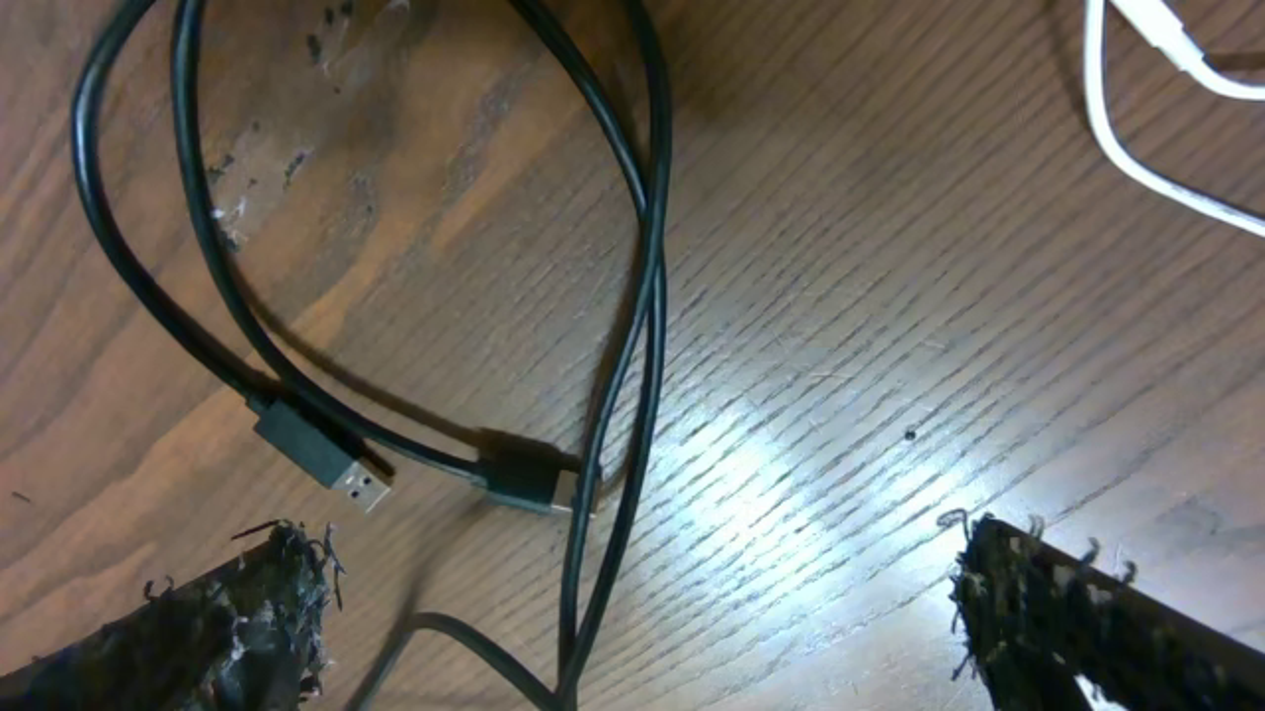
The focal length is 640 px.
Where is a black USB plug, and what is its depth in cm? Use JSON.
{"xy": [337, 463], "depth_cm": 17.7}
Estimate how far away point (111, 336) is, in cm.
17.5
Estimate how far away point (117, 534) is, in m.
0.201
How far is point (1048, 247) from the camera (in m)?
0.147
